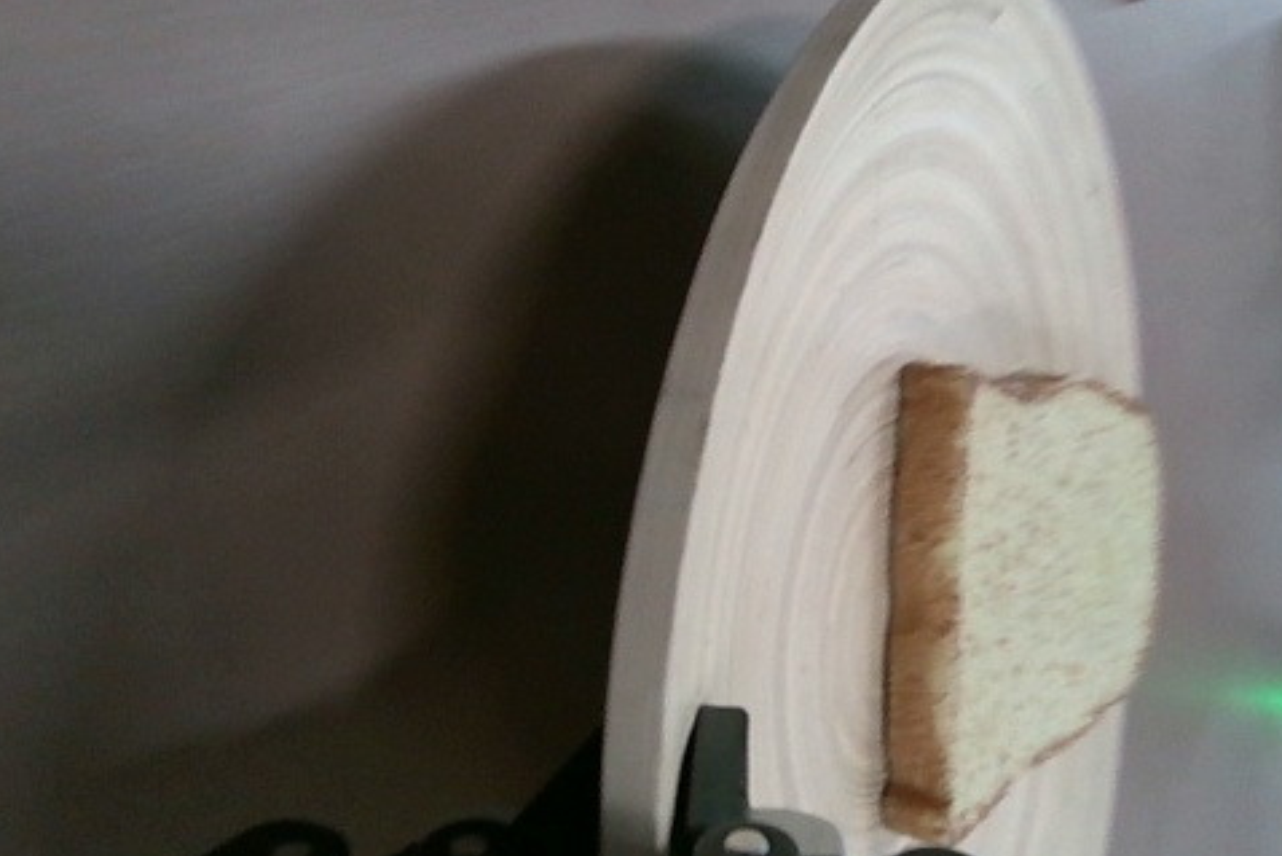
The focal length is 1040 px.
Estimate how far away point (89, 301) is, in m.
0.134
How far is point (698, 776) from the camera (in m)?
0.136
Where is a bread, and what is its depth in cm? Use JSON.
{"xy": [1025, 484], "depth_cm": 25.9}
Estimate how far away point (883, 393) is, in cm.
23.5
